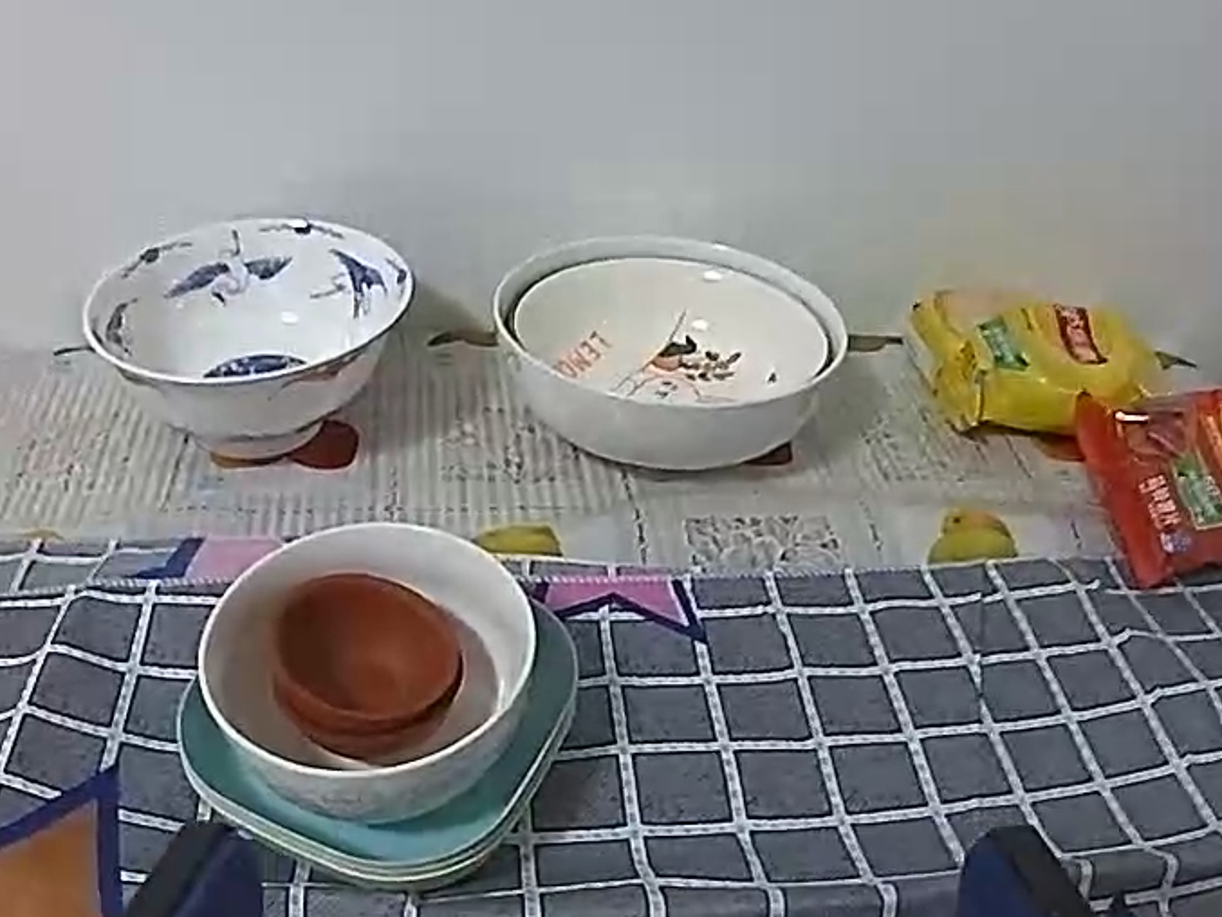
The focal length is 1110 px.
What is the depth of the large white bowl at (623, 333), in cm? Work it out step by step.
True size ≈ 18.8 cm
Opposite edges: (511, 352), (845, 352)
Size in pixels = 845 − 511 = 334 px
Depth = focal length × true size ÷ size in pixels = 1110 × 18.8 ÷ 334 = 62.5 cm
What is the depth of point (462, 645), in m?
0.421
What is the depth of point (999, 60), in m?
0.640
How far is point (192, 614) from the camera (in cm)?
47.8
